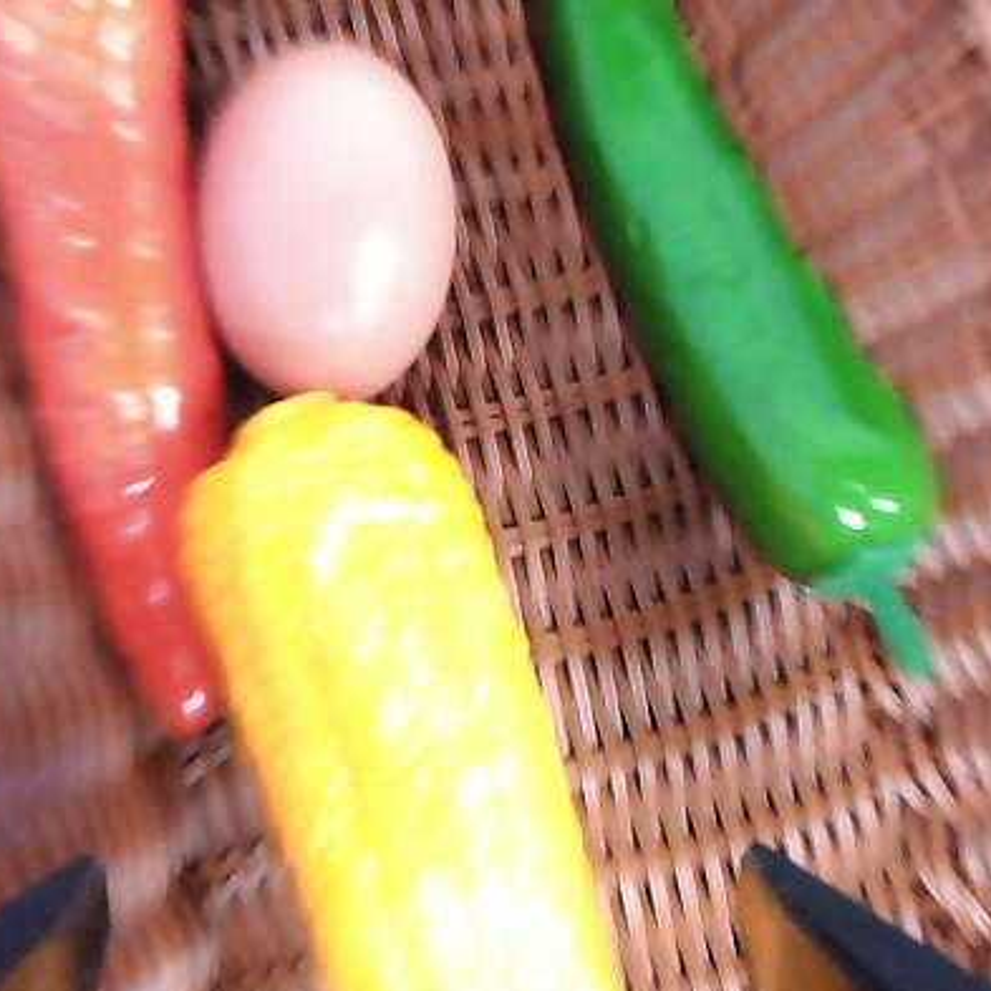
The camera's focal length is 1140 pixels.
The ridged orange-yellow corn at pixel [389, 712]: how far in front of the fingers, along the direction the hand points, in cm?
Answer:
4 cm
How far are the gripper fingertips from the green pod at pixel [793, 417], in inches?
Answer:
4 in
